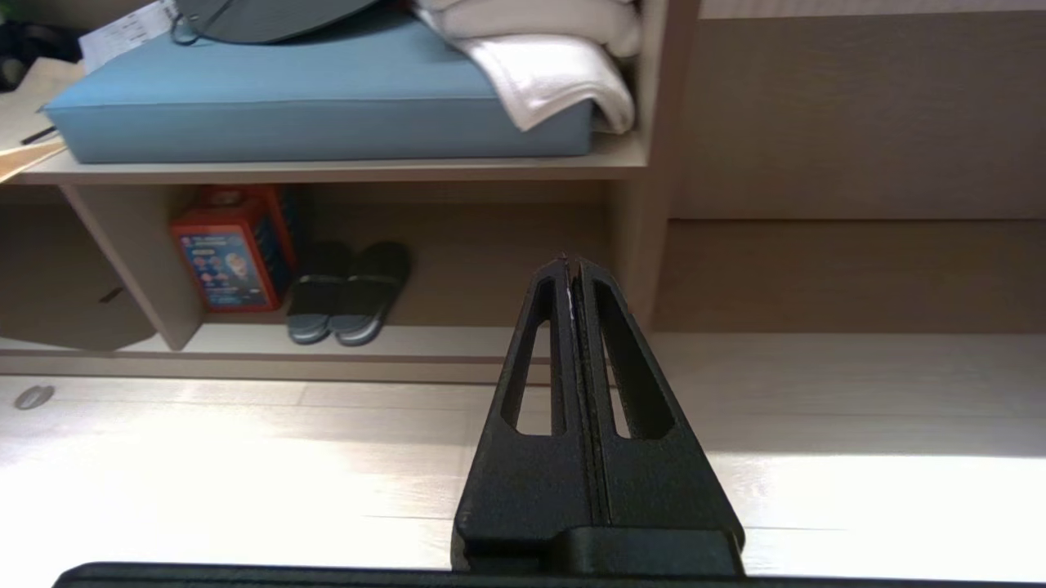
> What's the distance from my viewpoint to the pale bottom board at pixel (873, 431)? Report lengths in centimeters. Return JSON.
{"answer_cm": 85.3}
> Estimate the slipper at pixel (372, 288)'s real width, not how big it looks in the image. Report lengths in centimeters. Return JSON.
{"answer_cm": 10.1}
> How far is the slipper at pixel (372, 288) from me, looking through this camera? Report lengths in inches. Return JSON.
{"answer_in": 39.4}
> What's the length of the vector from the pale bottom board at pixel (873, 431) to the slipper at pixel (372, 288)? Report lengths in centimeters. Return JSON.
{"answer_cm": 89.6}
